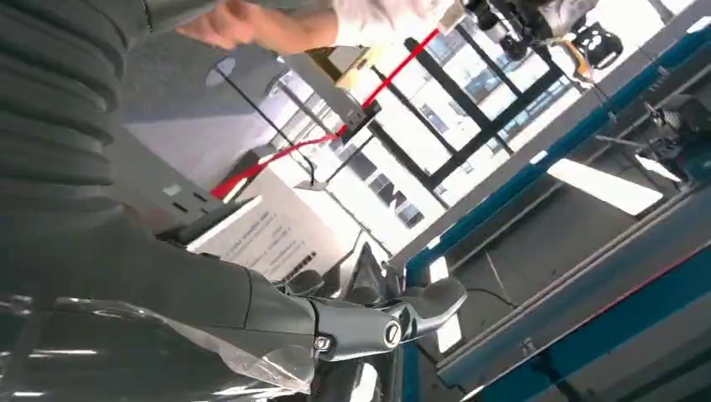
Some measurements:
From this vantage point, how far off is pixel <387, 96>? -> It's 505.4 cm away.
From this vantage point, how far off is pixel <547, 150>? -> It's 356.6 cm away.
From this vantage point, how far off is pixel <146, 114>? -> It's 247.0 cm away.
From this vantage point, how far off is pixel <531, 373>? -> It's 200.6 cm away.
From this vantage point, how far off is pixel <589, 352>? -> It's 186.3 cm away.
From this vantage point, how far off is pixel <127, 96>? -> It's 216.3 cm away.
